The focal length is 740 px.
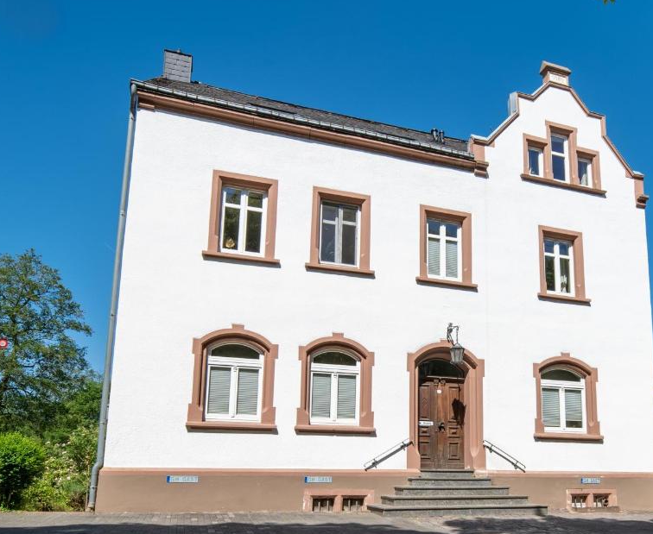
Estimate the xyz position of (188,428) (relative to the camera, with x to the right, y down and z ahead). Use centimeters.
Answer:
(-259, 303, 1394)

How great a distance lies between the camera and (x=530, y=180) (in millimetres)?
18429

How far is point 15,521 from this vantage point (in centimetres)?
1165

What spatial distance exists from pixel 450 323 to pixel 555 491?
448 cm

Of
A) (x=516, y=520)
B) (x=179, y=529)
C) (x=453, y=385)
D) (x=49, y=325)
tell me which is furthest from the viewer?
(x=49, y=325)

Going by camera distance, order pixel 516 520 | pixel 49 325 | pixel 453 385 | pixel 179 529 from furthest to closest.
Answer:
pixel 49 325
pixel 453 385
pixel 516 520
pixel 179 529

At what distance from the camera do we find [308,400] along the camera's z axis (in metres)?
15.1

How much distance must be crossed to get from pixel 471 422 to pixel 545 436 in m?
1.87

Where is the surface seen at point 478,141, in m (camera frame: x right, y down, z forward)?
(3.73, -3.07, 18.11)

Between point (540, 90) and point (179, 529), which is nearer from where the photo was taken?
point (179, 529)

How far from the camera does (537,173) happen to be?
61.6ft

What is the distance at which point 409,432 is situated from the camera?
15.9 m

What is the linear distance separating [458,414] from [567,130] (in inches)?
314

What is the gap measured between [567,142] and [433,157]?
4.25 m

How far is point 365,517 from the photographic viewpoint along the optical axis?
1390 centimetres

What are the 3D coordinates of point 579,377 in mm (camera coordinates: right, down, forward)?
(6104, 2666, 18123)

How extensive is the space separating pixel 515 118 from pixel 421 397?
7.43 metres

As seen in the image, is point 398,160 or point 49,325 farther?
point 49,325

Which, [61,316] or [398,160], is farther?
[61,316]

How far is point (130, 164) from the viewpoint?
1504cm

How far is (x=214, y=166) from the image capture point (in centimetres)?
1520

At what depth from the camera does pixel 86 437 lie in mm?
20588

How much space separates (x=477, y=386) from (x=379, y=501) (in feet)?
11.5
